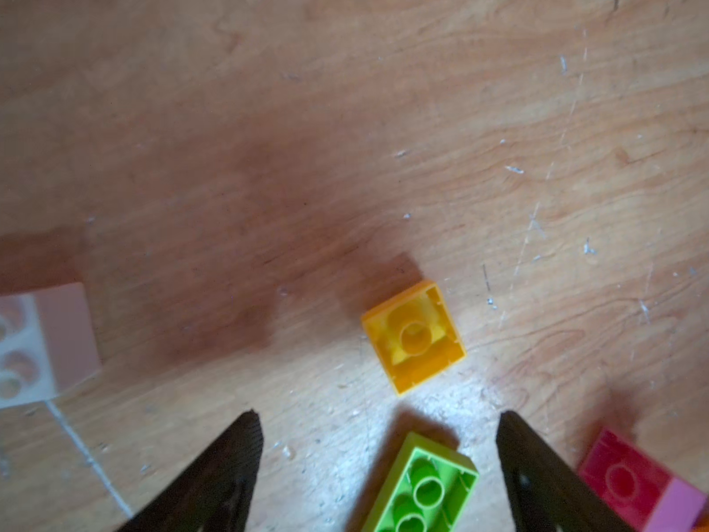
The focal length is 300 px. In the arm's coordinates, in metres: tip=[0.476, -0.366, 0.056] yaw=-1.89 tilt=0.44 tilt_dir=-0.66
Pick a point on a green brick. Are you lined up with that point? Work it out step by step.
Green brick: at (430, 483)
Spot straight below the gripper: (365, 379)
Gap right in the picture: about 0.026 m
Gap up in the picture: about -0.042 m
Picture right, in the arm's axes = (cos(yaw), sin(yaw)) = (cos(-1.89), sin(-1.89)) = (-0.314, -0.949)
Picture up, in the arm's axes = (-sin(yaw), cos(yaw)) = (0.949, -0.314)
Move = gap right * picture right + gap up * picture up = 0.026 * (-0.314, -0.949) + (-0.042) * (0.949, -0.314) = (-0.048, -0.011) m
New position = tip + move = (0.476, -0.366) + (-0.048, -0.011) = (0.428, -0.377) m
Distance to move = sqrt((-0.048)^2 + (-0.011)^2) = 0.049 m
Lined up (within 0.02 m)? 0.049 >= 0.02, so no
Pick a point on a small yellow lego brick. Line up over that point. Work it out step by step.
Small yellow lego brick: at (409, 327)
Spot straight below the gripper: (365, 379)
Gap right in the picture: about 0.017 m
Gap up in the picture: about 0.023 m
Picture right, in the arm's axes = (cos(yaw), sin(yaw)) = (cos(-1.89), sin(-1.89)) = (-0.314, -0.949)
Picture up, in the arm's axes = (-sin(yaw), cos(yaw)) = (0.949, -0.314)
Move = gap right * picture right + gap up * picture up = 0.017 * (-0.314, -0.949) + 0.023 * (0.949, -0.314) = (0.016, -0.023) m
New position = tip + move = (0.476, -0.366) + (0.016, -0.023) = (0.492, -0.389) m
Distance to move = sqrt(0.016^2 + (-0.023)^2) = 0.028 m
Lined up before moving (within 0.02 m)? 0.028 >= 0.02, so no
